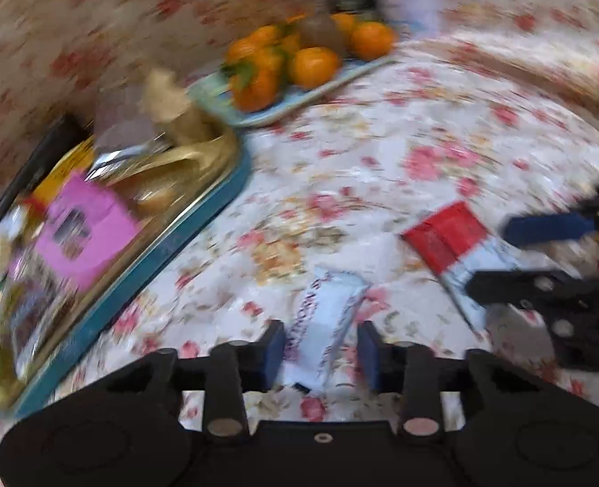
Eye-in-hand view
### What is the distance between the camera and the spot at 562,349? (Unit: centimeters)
8.5 cm

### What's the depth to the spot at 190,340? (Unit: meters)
0.182 m

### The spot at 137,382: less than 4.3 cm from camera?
No

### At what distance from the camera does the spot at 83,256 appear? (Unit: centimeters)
18.6 cm

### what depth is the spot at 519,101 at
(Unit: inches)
9.2 in

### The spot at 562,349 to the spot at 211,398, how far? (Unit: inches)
4.4 in

